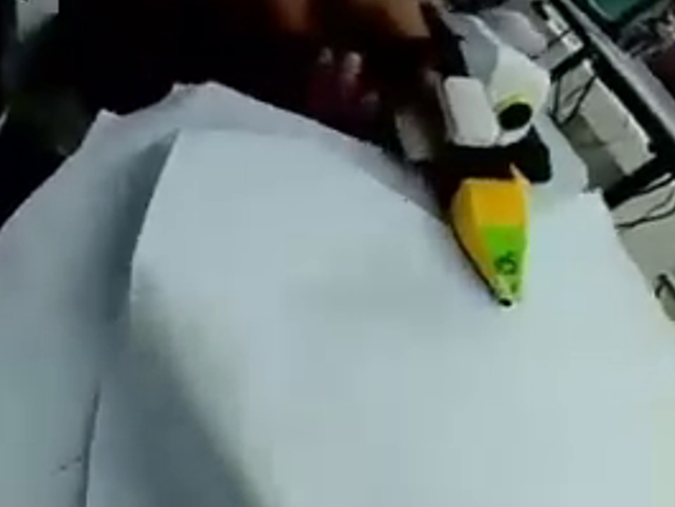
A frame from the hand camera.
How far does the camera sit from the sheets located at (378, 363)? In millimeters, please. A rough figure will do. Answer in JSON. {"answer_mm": 178}
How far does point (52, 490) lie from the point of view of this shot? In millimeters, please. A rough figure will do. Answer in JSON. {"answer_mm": 114}
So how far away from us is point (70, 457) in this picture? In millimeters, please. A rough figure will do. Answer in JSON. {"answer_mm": 123}
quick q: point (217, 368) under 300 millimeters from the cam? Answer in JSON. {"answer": true}
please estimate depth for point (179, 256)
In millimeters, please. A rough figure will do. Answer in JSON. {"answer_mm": 164}
